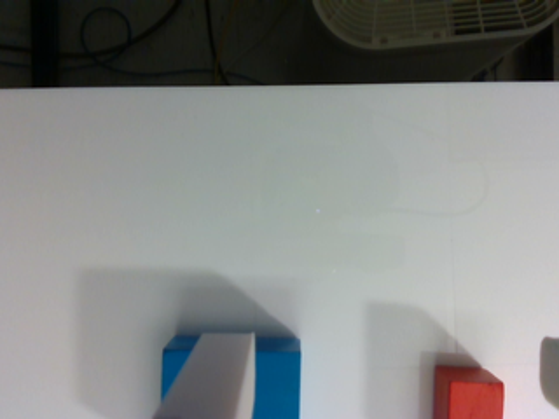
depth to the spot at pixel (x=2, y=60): 118.3 cm.
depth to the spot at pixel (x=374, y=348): 30.0 cm.
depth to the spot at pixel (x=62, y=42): 118.4 cm.
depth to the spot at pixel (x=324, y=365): 30.1 cm.
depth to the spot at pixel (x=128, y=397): 30.0 cm.
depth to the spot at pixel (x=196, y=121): 29.9 cm.
